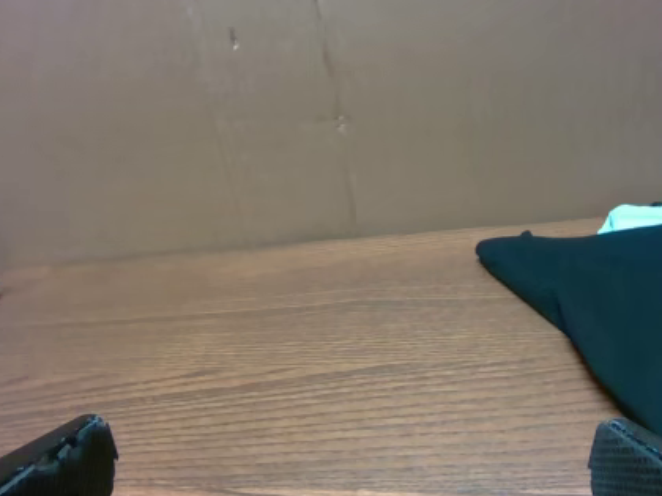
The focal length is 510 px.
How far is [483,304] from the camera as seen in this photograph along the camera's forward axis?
46.3 centimetres

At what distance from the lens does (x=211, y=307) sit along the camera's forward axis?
1.798ft

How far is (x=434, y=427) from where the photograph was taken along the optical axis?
338 millimetres

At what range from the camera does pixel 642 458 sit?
7.6 centimetres

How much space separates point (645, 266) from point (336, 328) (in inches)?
11.14

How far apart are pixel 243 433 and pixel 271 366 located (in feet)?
0.250

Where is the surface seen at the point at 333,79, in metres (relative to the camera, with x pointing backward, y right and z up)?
(-0.581, 0.003, 0.190)

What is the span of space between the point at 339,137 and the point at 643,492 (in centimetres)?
56.1

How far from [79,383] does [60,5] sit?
16.44 inches

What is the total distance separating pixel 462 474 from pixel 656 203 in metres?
0.447

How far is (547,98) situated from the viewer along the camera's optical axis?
21.95 inches

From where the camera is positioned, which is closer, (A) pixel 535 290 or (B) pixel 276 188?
(A) pixel 535 290

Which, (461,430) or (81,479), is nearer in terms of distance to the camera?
(81,479)

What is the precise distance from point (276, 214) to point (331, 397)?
327mm

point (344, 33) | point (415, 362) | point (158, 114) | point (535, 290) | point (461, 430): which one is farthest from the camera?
point (158, 114)

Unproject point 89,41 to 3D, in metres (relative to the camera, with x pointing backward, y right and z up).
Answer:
(-0.596, -0.276, 0.236)

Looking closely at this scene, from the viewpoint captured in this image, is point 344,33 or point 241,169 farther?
point 241,169

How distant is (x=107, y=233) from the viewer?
2.335ft

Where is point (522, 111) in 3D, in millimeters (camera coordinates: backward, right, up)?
(-567, 215, 154)

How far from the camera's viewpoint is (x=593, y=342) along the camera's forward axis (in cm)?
37.1

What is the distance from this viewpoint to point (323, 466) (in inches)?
12.85

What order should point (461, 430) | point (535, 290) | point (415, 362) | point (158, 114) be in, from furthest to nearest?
point (158, 114)
point (535, 290)
point (415, 362)
point (461, 430)

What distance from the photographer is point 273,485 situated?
1.047 ft
